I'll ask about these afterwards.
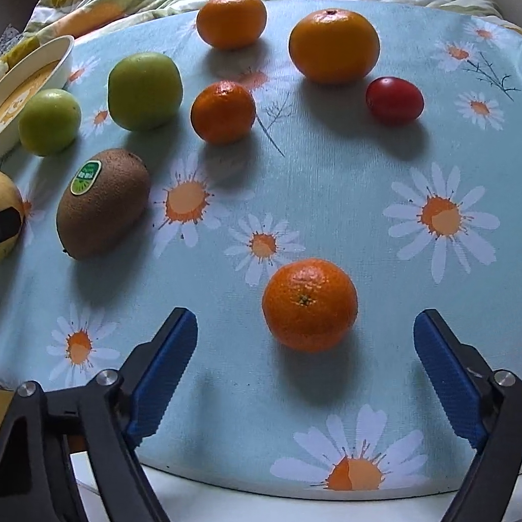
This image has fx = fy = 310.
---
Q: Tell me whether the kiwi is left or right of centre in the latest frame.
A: left
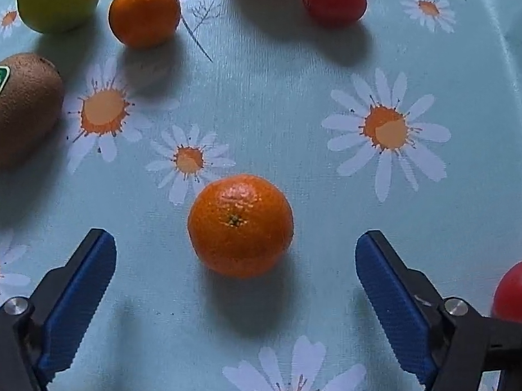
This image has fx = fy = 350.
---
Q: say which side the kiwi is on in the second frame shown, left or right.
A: left
